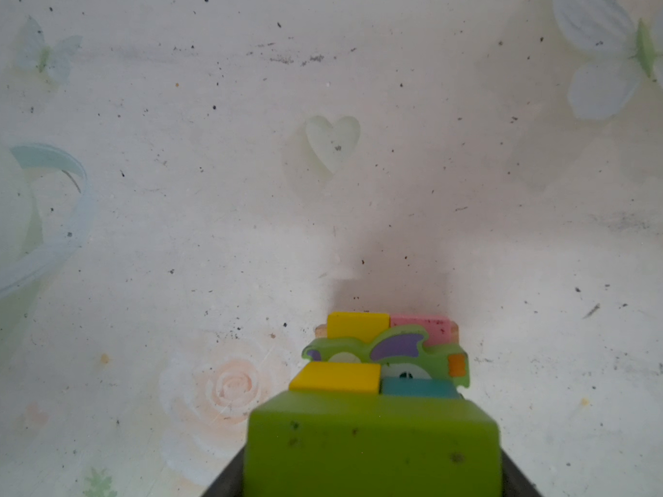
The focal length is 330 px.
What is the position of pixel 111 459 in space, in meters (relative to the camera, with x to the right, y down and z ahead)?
(-0.140, 0.128, 0.221)

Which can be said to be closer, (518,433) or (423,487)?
(423,487)

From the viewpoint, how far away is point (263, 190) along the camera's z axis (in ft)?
0.695

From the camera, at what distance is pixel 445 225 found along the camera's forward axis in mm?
189

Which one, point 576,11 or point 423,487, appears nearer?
point 423,487

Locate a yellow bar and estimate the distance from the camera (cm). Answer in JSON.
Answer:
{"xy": [356, 324], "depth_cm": 15.3}

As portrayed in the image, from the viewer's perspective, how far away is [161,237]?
22.3 centimetres

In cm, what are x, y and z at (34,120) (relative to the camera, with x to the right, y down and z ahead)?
(-19.0, -7.7, 24.4)

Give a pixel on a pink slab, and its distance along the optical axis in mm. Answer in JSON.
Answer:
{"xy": [439, 331], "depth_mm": 144}

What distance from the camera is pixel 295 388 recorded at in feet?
0.347

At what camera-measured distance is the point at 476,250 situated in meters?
0.185

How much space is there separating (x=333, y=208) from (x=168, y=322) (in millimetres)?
125

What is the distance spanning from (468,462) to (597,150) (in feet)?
0.628

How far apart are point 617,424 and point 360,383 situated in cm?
17.5

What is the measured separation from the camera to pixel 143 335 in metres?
0.221

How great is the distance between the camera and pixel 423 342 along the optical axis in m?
0.131

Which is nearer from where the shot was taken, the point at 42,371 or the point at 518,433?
the point at 518,433

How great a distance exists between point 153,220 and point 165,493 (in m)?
0.163

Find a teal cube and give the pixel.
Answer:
(419,387)

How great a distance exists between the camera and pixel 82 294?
0.757 feet

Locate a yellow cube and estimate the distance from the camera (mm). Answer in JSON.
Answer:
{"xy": [334, 377], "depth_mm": 113}

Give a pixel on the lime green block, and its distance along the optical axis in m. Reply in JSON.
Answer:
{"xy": [371, 471], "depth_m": 0.072}
